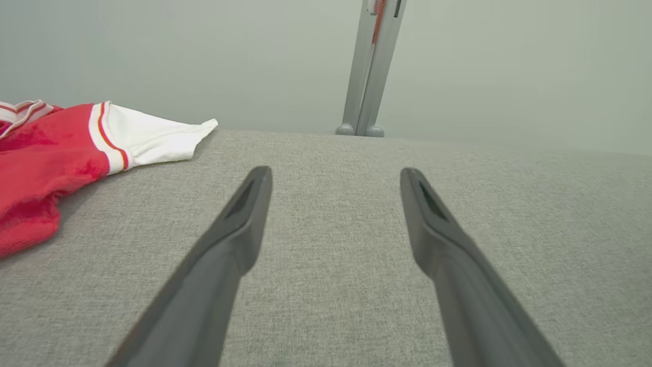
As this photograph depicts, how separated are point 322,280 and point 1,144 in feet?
0.877

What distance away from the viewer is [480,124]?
0.733 metres

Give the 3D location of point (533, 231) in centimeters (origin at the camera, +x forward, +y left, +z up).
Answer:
(26.5, -17.2, -4.0)

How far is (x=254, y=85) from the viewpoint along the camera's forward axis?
2.009 ft

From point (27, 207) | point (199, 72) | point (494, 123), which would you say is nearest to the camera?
point (27, 207)

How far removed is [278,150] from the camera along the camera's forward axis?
1.061 feet

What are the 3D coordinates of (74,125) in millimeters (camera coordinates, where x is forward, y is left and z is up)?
(296, 243, 56)

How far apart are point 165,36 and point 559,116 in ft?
2.888

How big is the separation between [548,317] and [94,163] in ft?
1.092

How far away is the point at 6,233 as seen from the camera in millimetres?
177

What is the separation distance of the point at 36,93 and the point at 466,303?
79.3 cm

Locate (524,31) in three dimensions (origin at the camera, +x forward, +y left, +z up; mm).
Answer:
(609, -399, 305)

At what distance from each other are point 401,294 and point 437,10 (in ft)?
1.840

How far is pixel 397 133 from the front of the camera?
2.365 feet

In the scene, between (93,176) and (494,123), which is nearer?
(93,176)

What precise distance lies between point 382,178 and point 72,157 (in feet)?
0.829

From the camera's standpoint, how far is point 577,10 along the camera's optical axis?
59.4 centimetres

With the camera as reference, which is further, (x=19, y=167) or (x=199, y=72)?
(x=199, y=72)

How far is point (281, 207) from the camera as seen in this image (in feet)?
0.815

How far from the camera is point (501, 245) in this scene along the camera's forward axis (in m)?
0.246

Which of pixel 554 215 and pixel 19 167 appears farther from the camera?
pixel 554 215

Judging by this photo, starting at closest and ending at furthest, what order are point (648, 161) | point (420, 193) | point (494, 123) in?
point (420, 193)
point (648, 161)
point (494, 123)

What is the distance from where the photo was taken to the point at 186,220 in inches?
8.87
